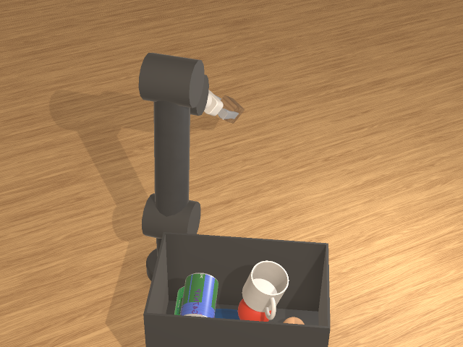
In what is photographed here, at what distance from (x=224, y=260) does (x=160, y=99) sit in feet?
1.351

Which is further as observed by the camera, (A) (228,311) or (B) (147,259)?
(B) (147,259)

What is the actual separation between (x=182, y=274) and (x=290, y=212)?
0.469 metres

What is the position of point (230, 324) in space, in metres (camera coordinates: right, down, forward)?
(-0.002, 0.307, 1.565)

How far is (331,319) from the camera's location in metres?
1.865

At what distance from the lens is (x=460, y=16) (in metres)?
3.280

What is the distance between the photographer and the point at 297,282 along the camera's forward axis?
1.829 m

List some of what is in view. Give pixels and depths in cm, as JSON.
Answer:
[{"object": "can", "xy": [200, 296], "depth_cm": 165.1}]

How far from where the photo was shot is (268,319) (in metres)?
1.724

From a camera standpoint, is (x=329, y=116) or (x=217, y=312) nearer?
(x=217, y=312)

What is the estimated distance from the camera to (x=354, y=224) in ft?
7.071

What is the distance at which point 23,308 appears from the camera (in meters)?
1.879

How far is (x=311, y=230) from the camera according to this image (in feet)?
6.996

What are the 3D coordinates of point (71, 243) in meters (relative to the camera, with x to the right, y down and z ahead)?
(-0.432, 0.188, 2.075)

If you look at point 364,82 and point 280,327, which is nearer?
point 280,327

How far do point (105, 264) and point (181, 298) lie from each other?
0.351 metres

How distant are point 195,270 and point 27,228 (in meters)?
0.562

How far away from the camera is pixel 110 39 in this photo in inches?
120.55
